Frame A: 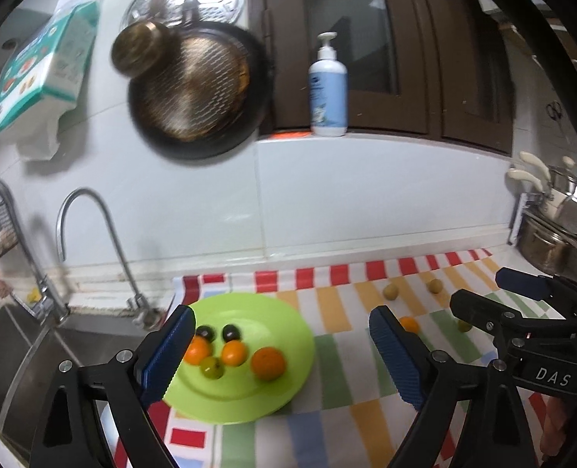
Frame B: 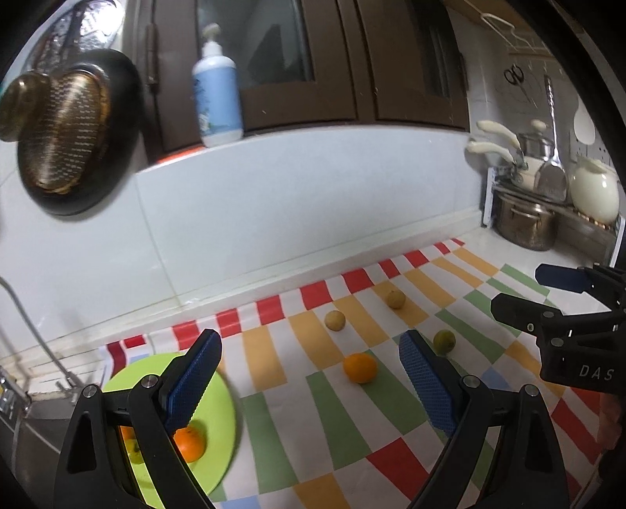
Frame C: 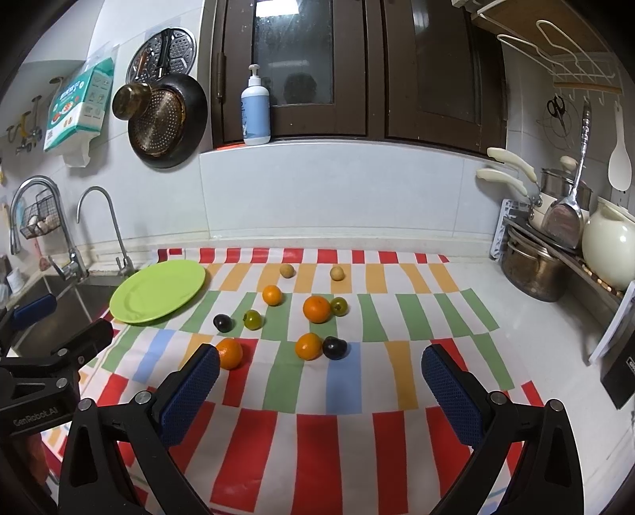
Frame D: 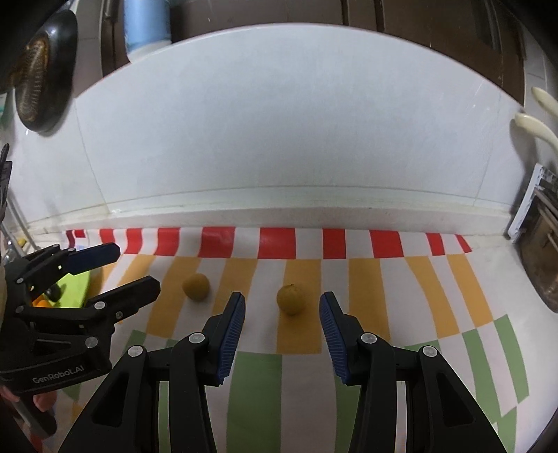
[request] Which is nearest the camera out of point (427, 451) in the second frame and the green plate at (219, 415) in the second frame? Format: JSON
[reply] {"result": "point (427, 451) in the second frame"}
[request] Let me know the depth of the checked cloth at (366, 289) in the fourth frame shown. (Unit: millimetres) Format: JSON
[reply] {"result_mm": 202}
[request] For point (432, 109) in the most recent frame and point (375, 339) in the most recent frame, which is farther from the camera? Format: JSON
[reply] {"result": "point (432, 109) in the most recent frame"}
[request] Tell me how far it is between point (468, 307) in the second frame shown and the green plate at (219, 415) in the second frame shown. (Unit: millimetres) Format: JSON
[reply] {"result_mm": 353}
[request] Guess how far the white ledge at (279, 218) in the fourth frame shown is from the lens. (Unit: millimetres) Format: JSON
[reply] {"result_mm": 251}
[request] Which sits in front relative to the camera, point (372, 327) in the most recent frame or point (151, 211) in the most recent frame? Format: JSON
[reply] {"result": "point (372, 327) in the most recent frame"}
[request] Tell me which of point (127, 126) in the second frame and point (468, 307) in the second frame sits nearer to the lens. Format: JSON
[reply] {"result": "point (127, 126) in the second frame"}
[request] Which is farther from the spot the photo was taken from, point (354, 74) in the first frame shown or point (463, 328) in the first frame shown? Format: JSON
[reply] {"result": "point (354, 74) in the first frame shown"}
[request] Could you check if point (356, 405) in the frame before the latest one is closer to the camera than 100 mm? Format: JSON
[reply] {"result": false}
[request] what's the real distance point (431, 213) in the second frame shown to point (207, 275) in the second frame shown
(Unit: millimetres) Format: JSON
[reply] {"result_mm": 442}
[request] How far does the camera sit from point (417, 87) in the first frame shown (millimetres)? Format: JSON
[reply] {"result_mm": 379}
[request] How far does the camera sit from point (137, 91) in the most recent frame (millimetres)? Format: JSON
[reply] {"result_mm": 156}
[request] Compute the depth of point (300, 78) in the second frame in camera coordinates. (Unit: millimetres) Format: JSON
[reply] {"result_mm": 318}
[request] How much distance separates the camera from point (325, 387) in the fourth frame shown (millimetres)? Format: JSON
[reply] {"result_mm": 134}
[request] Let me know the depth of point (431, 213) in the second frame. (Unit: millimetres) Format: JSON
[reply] {"result_mm": 454}
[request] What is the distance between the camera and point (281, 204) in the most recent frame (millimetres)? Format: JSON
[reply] {"result_mm": 245}
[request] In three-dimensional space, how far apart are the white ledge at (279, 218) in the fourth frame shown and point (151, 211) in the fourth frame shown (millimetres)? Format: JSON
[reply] {"result_mm": 179}
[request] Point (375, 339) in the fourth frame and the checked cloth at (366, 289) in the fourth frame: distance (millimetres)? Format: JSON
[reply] {"result_mm": 137}
